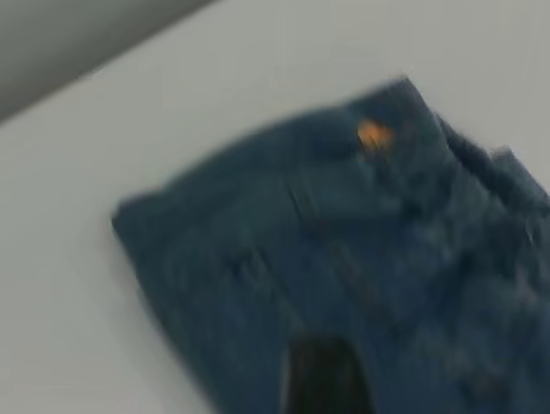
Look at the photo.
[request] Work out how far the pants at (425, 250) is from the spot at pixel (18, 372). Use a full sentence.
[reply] The Euclidean distance from the pants at (425, 250) to the spot at pixel (18, 372) measures 10.6 inches.
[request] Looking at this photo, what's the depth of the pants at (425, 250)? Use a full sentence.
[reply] The picture puts the pants at (425, 250) at a depth of 27.0 inches.
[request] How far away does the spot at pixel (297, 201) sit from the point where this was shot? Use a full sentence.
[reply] In this image, the depth of the spot at pixel (297, 201) is roughly 27.7 inches.
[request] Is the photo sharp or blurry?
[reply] Blurry
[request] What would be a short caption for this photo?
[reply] Denim garment on a white surface
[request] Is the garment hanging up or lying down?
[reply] It is lying down on a pale surface.
